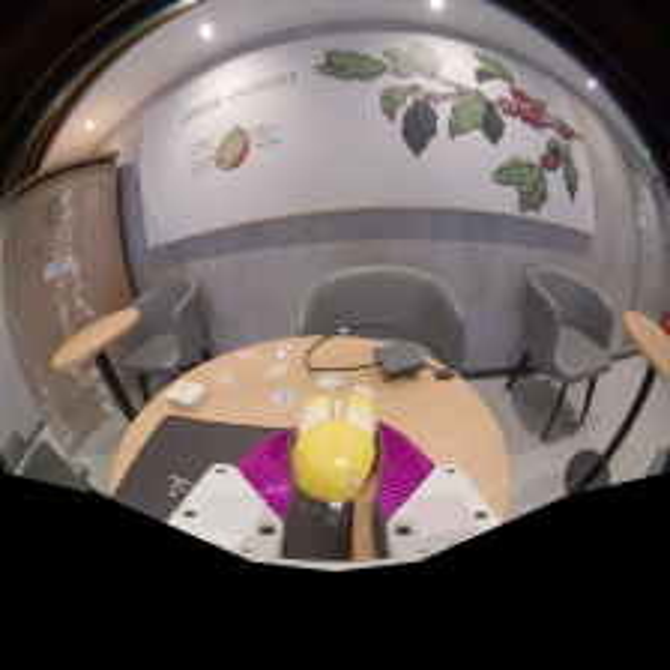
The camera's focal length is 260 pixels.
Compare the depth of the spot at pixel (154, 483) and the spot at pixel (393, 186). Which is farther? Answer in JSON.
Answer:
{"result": "spot at pixel (393, 186)"}
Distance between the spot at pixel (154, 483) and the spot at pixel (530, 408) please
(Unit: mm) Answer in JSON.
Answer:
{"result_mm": 1815}
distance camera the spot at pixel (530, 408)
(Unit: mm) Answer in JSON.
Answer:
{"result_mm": 1257}
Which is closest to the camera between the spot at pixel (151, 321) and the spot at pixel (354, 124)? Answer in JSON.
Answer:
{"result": "spot at pixel (354, 124)"}
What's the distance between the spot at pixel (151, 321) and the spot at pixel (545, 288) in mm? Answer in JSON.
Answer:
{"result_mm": 2489}
